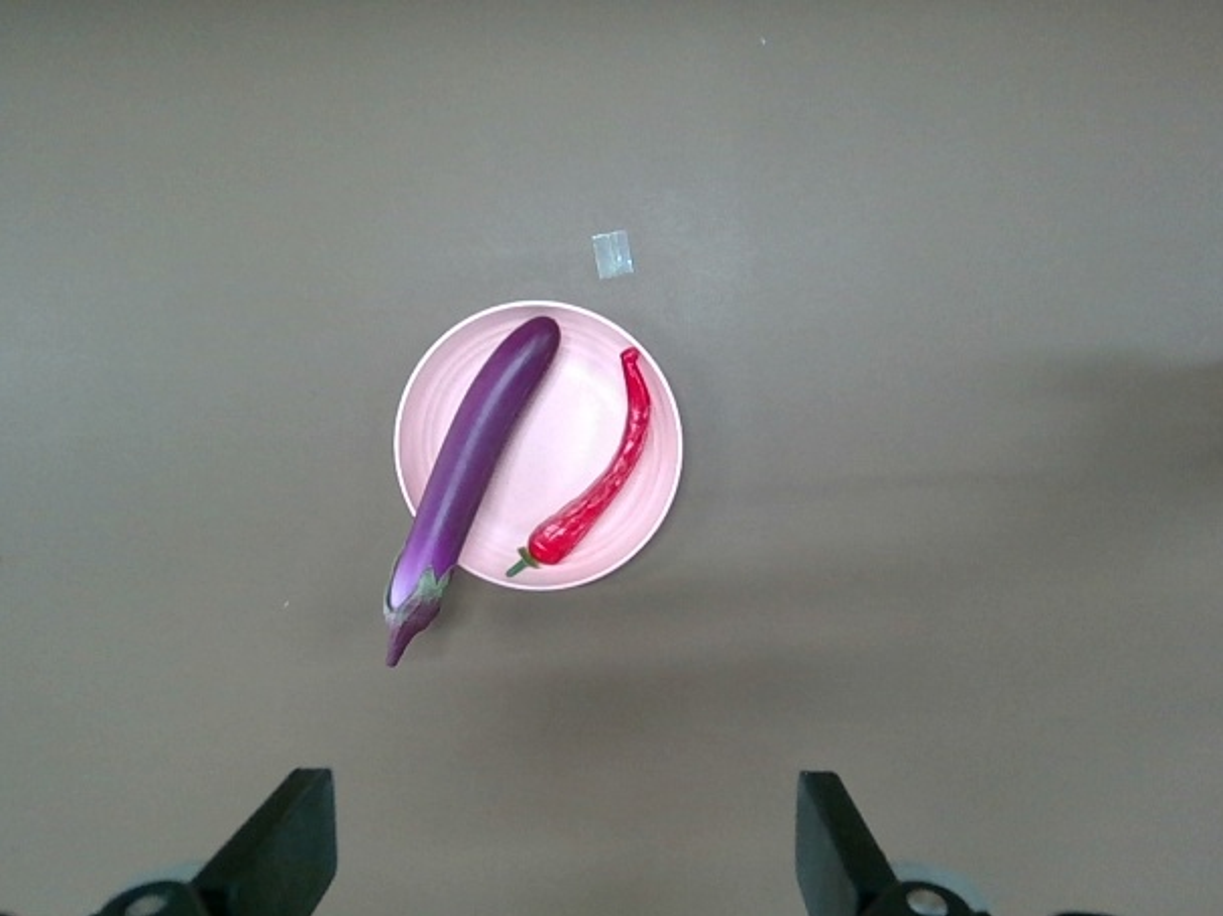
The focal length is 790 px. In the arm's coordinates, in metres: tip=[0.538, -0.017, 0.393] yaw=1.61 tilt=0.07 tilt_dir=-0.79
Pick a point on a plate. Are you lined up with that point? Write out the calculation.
Plate: at (551, 456)
Spot straight below the gripper: (632, 508)
Gap right in the image ≈ -0.057 m
Gap up in the image ≈ 0.035 m
Image right, in the arm's axes = (cos(yaw), sin(yaw)) = (cos(1.61), sin(1.61)) = (-0.039, 0.999)
Image up, in the arm's axes = (-sin(yaw), cos(yaw)) = (-0.999, -0.039)
Move = gap right × image right + gap up × image up = -0.057 × (-0.039, 0.999) + 0.035 × (-0.999, -0.039) = (-0.033, -0.058) m
Goal = tip + move = (0.538, -0.017) + (-0.033, -0.058) = (0.505, -0.075) m
Length of the move = √((-0.033)² + (-0.058)²) = 0.067 m
Lined up (within 0.02 m)? 0.067 ≥ 0.02, so no
